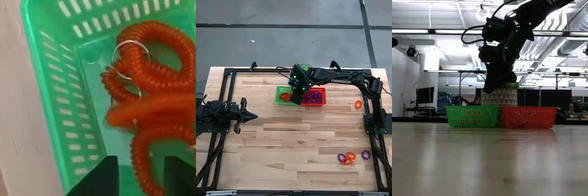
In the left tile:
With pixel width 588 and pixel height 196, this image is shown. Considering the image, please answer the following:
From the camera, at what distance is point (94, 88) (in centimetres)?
22.2

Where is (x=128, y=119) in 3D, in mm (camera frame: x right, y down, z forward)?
(19, 14, 192)

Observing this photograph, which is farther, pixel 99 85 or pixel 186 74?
pixel 99 85

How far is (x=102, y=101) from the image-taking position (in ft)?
0.716

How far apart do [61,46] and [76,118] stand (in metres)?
0.050

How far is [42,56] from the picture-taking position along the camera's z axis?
0.179 meters

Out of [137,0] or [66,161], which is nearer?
[66,161]

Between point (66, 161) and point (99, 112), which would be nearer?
point (66, 161)

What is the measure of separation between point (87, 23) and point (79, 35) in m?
0.012

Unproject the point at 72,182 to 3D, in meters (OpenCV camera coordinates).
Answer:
(-0.013, 0.044, 0.159)

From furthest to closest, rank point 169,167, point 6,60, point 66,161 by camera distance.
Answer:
point 6,60, point 66,161, point 169,167

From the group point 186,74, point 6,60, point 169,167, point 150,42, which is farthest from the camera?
point 6,60

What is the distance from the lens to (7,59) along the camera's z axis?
9.64 inches

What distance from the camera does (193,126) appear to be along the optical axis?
0.652 ft

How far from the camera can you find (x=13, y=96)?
23.8 cm

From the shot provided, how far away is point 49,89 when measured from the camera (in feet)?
0.572

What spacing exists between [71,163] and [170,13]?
0.124m

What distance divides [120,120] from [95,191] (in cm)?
12.0

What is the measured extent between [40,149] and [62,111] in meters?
0.060

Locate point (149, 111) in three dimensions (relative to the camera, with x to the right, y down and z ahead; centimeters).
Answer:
(3.1, 0.8, 18.4)

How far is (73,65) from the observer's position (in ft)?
0.711

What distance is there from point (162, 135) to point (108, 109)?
0.039 m

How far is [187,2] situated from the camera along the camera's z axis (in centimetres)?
20.6
